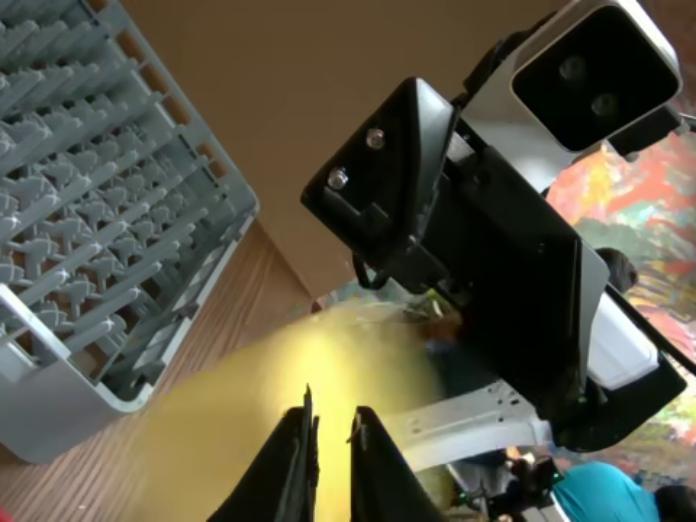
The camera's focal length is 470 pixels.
Which is the closer of the two, the spot at pixel 292,460 or the spot at pixel 676,303?

spot at pixel 292,460

How much distance separates the camera from the spot at pixel 63,477? (Unit: centimetres) No need to be exact. Just the number.

37

Straight-line distance, the spot at pixel 200,179 to the spot at pixel 292,460? (Unit: centimetres) No need to be exact. Just the number.

69

Looking at this photo, would you say the spot at pixel 445,215 is nearer to the camera than the spot at pixel 200,179? (yes/no)

Yes

